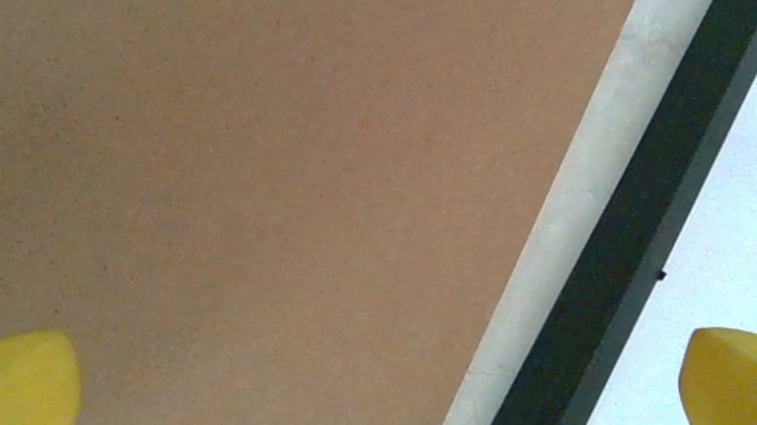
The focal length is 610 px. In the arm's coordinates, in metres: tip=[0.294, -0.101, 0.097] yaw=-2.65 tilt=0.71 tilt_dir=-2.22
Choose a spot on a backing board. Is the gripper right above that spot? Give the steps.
Backing board: at (246, 71)
Where the gripper would land: (191, 231)
Error right in the image ≈ 0.018 m
Error up in the image ≈ 0.039 m
Image right, in the arm's axes = (cos(yaw), sin(yaw)) = (cos(-2.65), sin(-2.65)) = (-0.882, -0.472)
Image up, in the arm's axes = (-sin(yaw), cos(yaw)) = (0.472, -0.882)
Move = error right × image right + error up × image up = 0.018 × (-0.882, -0.472) + 0.039 × (0.472, -0.882) = (0.003, -0.043) m
Goal = tip + move = (0.294, -0.101) + (0.003, -0.043) = (0.297, -0.144) m
Length of the move = √(0.003² + (-0.043)²) = 0.043 m
Lined up (within 0.02 m)? 0.043 ≥ 0.02, so no
